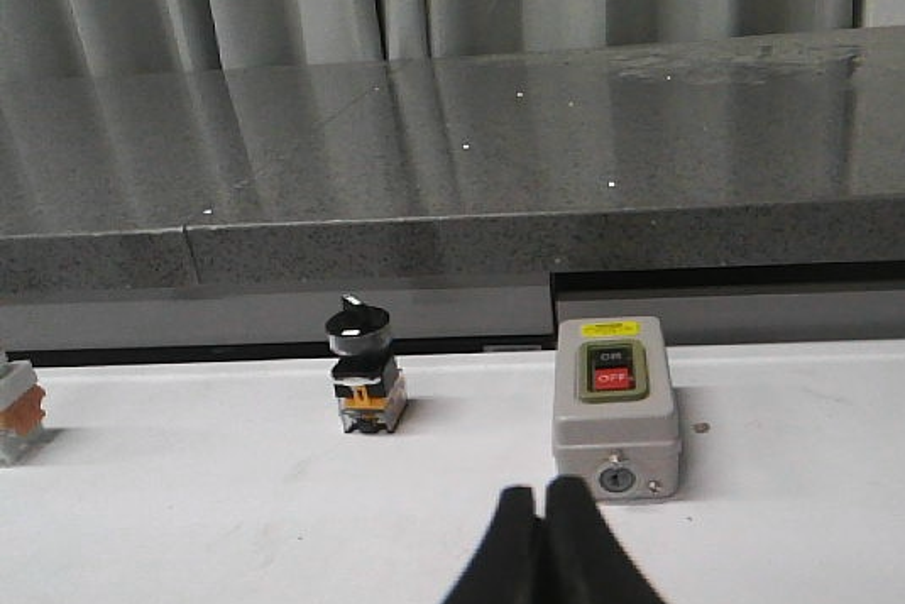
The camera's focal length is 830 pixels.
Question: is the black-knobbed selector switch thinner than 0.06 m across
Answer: Yes.

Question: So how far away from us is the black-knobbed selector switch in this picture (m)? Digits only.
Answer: 0.447

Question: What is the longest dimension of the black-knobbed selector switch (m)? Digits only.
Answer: 0.076

